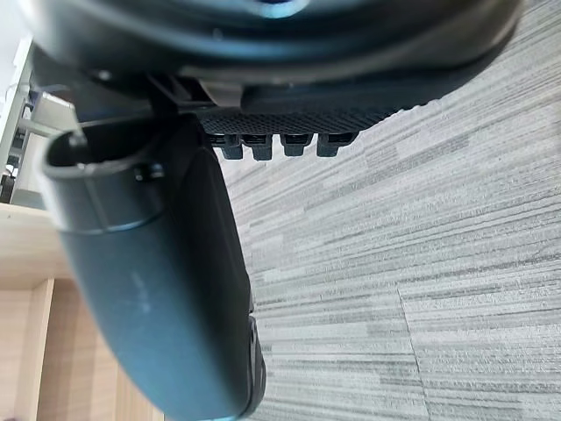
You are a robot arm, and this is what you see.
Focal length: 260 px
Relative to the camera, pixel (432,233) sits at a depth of 60cm.
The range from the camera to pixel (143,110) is 5cm.
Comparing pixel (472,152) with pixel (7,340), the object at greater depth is pixel (7,340).
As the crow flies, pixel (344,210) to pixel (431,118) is 31cm.
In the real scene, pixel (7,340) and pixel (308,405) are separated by 96cm, point to point.
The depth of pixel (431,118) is 64cm.
